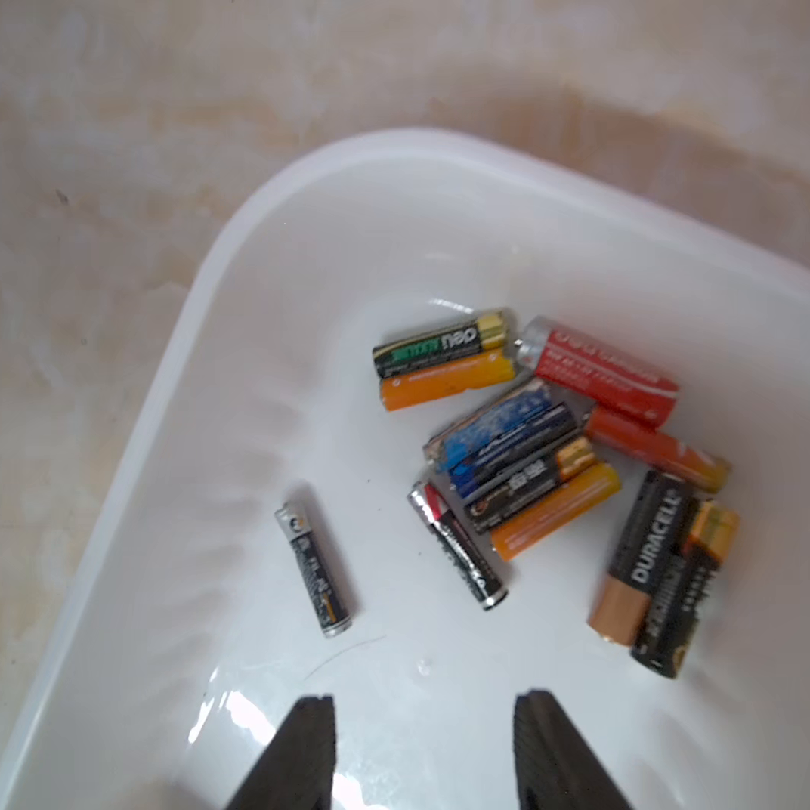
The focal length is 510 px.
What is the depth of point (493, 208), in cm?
12.6
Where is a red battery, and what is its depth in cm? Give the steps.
Pixel: (567, 357)
Edge pixels: (520, 337), (674, 405)
Span in the image = sqrt((674 - 520)^2 + (405 - 337)^2) = 168 px
True span ≈ 5.0 cm
Distance from the camera = focal length * true span / span in the image = 510 * 5.0 / 168 = 15.2 cm
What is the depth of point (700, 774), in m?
0.160
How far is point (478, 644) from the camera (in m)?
0.169
